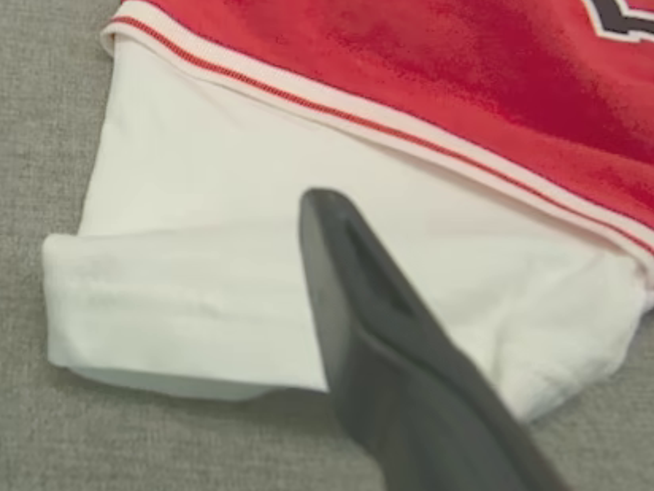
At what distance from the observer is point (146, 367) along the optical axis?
15.4cm

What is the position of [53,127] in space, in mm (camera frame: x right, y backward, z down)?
(-70, -190, -30)

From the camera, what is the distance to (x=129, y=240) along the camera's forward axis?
0.540 feet

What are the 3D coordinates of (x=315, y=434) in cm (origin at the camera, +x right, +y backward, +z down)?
(-0.3, -16.8, 3.9)

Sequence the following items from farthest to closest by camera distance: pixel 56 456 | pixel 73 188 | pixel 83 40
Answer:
pixel 83 40 > pixel 73 188 > pixel 56 456

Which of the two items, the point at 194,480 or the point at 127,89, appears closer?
the point at 194,480

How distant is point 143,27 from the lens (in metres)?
0.209

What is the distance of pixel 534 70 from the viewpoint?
21.9 cm

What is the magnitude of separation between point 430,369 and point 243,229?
99 millimetres

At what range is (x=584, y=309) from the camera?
199 millimetres

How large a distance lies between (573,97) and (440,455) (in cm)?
16.1

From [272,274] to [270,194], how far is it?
0.031 m

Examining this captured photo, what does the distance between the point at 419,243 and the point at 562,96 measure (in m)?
0.058

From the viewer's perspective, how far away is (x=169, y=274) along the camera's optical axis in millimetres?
163

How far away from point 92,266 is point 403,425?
92mm

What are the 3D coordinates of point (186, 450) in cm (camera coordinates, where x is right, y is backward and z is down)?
(-2.8, -15.5, 4.1)

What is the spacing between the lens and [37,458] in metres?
0.142

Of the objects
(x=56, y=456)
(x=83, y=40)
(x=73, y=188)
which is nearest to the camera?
(x=56, y=456)

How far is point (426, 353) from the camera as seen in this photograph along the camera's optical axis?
8.6 cm

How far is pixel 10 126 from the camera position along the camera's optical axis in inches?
7.26

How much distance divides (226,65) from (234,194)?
43 mm

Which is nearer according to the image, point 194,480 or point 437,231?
point 194,480
